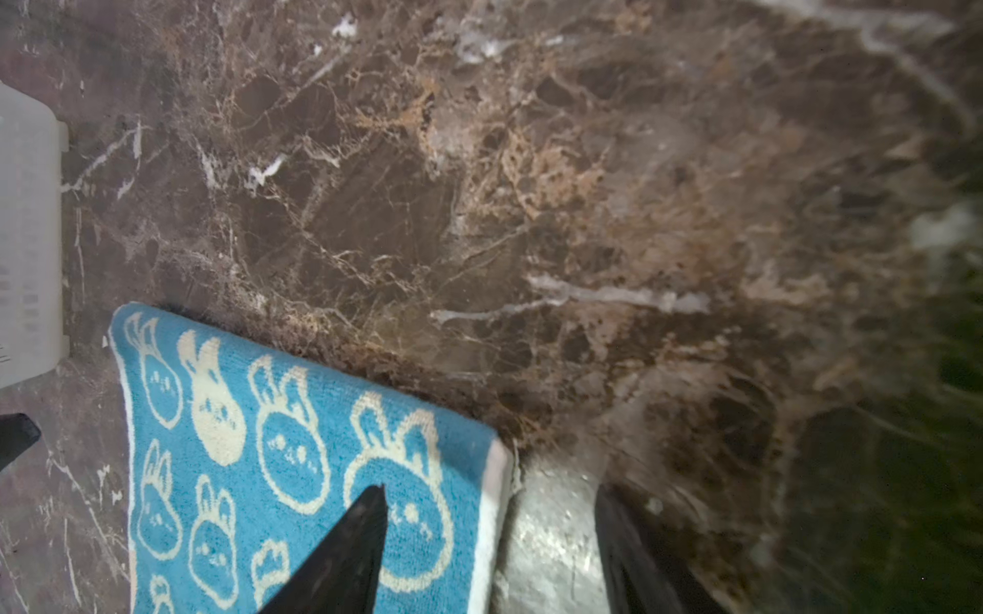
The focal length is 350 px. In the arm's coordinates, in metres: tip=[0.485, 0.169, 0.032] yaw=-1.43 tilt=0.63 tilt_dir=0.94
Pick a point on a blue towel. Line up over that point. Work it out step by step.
Blue towel: at (297, 452)
Where the gripper would land: (503, 483)
Error right in the picture ≈ -0.096 m
Error up in the picture ≈ -0.009 m (measured parallel to the ground, though from here the point appears above the landing spot)
Picture right, in the arm's axes = (cos(yaw), sin(yaw)) = (cos(-1.43), sin(-1.43)) = (0.140, -0.990)
Picture up, in the arm's axes = (-sin(yaw), cos(yaw)) = (0.990, 0.140)
Move = error right × picture right + error up × picture up = -0.096 × (0.140, -0.990) + (-0.009) × (0.990, 0.140) = (-0.022, 0.094) m
Goal = tip + move = (0.485, 0.169) + (-0.022, 0.094) = (0.463, 0.263) m
Distance to move = √((-0.022)² + 0.094²) = 0.097 m
Lined up to begin with (within 0.02 m)? 0.097 ≥ 0.02, so no
